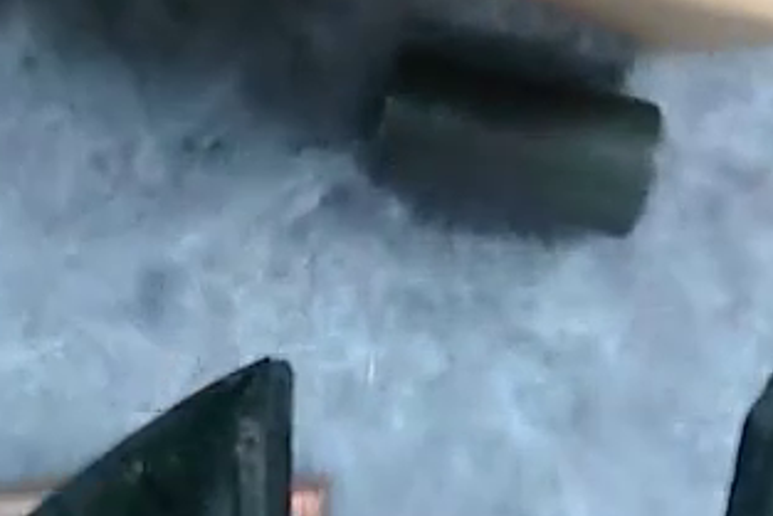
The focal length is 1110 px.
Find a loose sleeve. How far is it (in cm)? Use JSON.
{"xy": [519, 146], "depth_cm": 13.5}
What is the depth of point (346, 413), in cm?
15.3
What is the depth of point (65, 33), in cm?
15.1
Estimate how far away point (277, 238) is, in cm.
15.2
